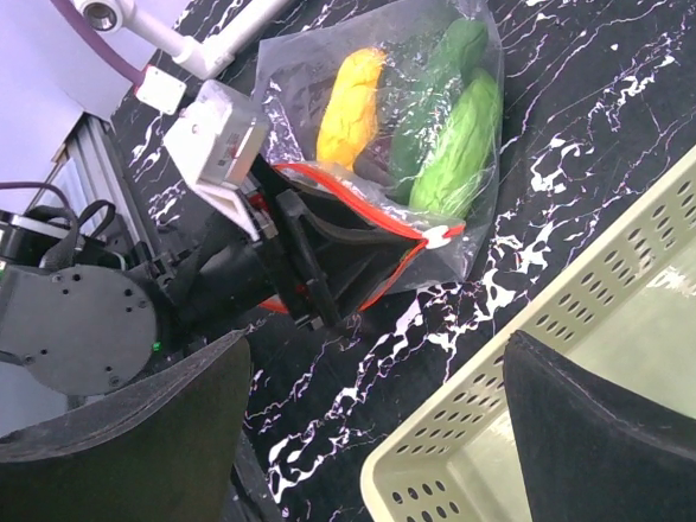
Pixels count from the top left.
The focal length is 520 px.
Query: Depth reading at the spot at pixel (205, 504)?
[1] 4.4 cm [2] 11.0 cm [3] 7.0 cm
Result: [2]
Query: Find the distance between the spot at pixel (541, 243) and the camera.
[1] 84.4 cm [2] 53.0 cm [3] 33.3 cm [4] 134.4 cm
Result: [3]
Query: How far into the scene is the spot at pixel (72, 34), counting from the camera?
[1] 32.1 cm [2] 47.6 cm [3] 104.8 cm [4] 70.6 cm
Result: [4]
